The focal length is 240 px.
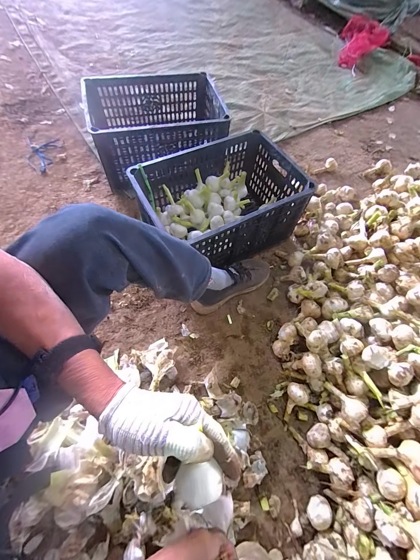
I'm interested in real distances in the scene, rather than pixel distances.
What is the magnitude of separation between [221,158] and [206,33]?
1226 millimetres

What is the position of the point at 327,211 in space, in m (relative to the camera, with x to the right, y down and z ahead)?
(0.427, -0.251, 0.854)

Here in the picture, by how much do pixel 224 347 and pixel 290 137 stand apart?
963 millimetres

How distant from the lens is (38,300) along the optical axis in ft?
0.93

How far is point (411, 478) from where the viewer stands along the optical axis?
474 mm

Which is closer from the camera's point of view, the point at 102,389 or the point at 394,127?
the point at 102,389

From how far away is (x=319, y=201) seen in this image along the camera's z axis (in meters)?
0.83

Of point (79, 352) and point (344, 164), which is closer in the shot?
point (79, 352)

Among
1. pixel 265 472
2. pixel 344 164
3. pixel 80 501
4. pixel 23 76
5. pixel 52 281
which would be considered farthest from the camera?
pixel 23 76

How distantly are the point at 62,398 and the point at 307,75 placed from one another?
1778 millimetres

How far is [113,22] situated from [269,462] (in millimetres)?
2244

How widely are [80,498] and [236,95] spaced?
4.964 ft

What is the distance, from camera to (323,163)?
99.5 centimetres

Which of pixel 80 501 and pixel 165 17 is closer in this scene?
pixel 80 501

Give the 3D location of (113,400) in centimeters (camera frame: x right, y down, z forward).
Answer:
(-10.0, 12.4, 25.7)

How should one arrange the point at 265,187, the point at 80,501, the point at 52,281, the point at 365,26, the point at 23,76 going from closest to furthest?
1. the point at 52,281
2. the point at 80,501
3. the point at 265,187
4. the point at 23,76
5. the point at 365,26

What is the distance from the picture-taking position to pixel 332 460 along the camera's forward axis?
54.0cm

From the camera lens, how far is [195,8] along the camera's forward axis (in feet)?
4.68

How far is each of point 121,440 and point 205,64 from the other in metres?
1.61

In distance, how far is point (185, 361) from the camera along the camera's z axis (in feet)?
2.14

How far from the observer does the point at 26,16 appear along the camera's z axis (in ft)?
4.20

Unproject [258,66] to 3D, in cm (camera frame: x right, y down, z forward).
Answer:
(27.5, -119.6, 128.4)

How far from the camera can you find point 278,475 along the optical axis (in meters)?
0.56
